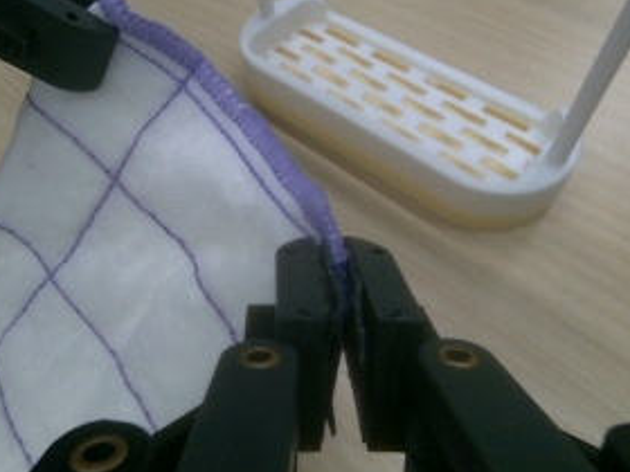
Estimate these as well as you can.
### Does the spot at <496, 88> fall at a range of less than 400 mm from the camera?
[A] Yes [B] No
A

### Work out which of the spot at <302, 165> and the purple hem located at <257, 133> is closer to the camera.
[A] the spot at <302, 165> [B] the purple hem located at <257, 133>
B

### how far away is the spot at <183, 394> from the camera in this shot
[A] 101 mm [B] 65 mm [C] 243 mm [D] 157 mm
D

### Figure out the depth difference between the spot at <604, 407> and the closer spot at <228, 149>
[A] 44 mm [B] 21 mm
A

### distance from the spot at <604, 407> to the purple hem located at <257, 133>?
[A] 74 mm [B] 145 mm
B

